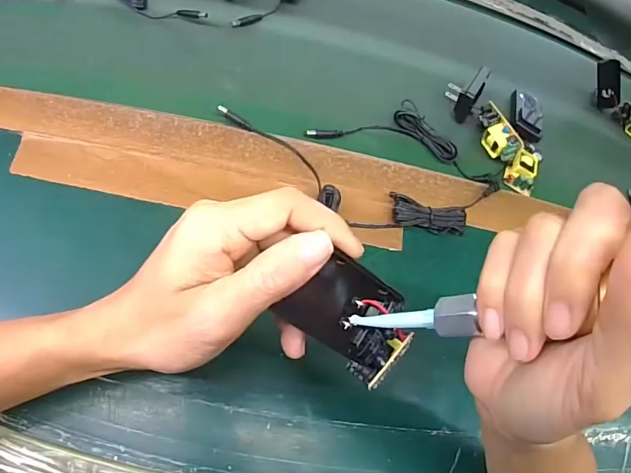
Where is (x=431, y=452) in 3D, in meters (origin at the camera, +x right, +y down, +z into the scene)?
(0.103, 0.178, 0.356)

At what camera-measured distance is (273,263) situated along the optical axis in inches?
7.89

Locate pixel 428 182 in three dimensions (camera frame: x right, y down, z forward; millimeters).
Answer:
(110, -50, 443)

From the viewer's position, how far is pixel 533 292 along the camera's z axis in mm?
147

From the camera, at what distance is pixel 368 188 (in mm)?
421

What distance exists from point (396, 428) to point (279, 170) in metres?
0.24

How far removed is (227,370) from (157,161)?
0.610 feet

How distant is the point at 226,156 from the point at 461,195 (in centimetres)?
22.5

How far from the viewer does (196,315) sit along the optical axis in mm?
197

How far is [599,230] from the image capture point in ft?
0.43

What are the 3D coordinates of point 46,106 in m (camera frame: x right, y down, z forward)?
(-0.250, -0.122, 0.378)

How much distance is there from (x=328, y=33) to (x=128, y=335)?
16.09 inches

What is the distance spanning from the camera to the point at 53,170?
0.36m

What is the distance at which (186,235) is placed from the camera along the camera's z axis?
0.20 m

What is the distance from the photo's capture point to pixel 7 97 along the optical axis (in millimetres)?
370

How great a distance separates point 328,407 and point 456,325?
192 mm

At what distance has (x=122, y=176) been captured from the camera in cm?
37.2
